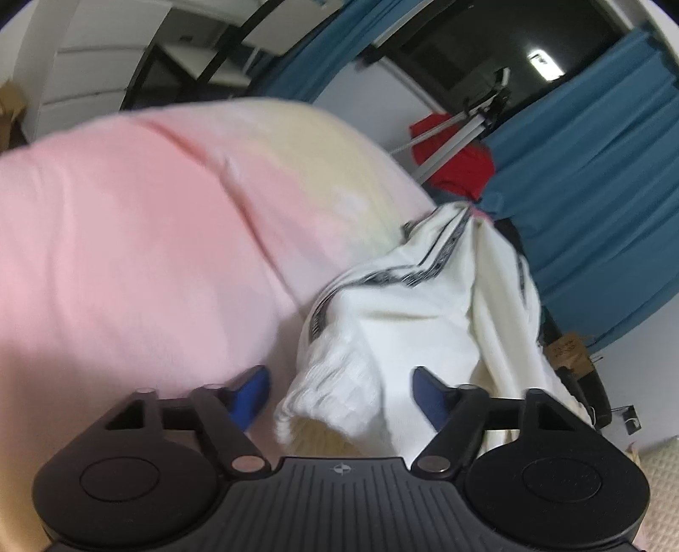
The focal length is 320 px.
1. Which sits in front relative to the camera, the pastel bedsheet at x=127, y=254 or the red cloth at x=458, y=166?
The pastel bedsheet
2. Between the tripod at x=465, y=131 and the spot at pixel x=450, y=35, which is at greater depth?
The spot at pixel x=450, y=35
3. Looking at this photo, what's the depth of the spot at pixel x=449, y=182 (feet)?
4.2 feet
4. am i right that the spot at pixel x=259, y=90 is further from camera than the spot at pixel x=314, y=40
True or false?
True
5. Estimate the camera's range to the spot at pixel x=130, y=131. (in feet)
0.6 feet
6. Can you estimate how far the red cloth at x=458, y=166 is from the pastel bedsheet at x=127, y=254 (feet)?
4.5 feet
7. Please report the distance between the lens and the spot at pixel x=118, y=234. (in feet)
0.5 feet
